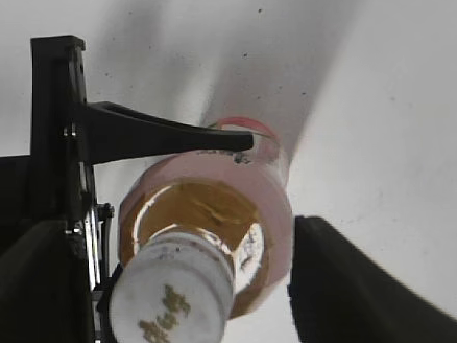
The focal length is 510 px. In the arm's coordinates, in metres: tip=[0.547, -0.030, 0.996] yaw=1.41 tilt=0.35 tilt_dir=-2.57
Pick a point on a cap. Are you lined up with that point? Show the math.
Cap: at (168, 312)
Spot straight below the gripper: (180, 257)
Offset right in the picture ≈ 0.000 m
Offset up in the picture ≈ -0.010 m
Picture right, in the arm's axes = (cos(yaw), sin(yaw)) = (cos(1.41), sin(1.41)) = (0.160, 0.987)
Picture up, in the arm's axes = (-sin(yaw), cos(yaw)) = (-0.987, 0.160)
Move = offset right × picture right + offset up × picture up = 0.000 × (0.160, 0.987) + (-0.010) × (-0.987, 0.160) = (0.010, -0.002) m
New position = tip + move = (0.547, -0.030) + (0.010, -0.002) = (0.557, -0.032) m
Length of the move = √(0.010² + (-0.002)²) = 0.010 m
Lined up (within 0.02 m)? 0.010 < 0.02, so yes
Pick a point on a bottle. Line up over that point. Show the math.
Bottle: at (210, 215)
Spot straight below the gripper: (180, 257)
Offset right in the picture ≈ 0.003 m
Offset up in the picture ≈ 0.001 m
Picture right, in the arm's axes = (cos(yaw), sin(yaw)) = (cos(1.41), sin(1.41)) = (0.160, 0.987)
Picture up, in the arm's axes = (-sin(yaw), cos(yaw)) = (-0.987, 0.160)
Move = offset right × picture right + offset up × picture up = 0.003 × (0.160, 0.987) + 0.001 × (-0.987, 0.160) = (-0.001, 0.003) m
New position = tip + move = (0.547, -0.030) + (-0.001, 0.003) = (0.546, -0.027) m
Length of the move = √((-0.001)² + 0.003²) = 0.003 m
Lined up before moving (within 0.02 m)? 0.003 < 0.02, so yes
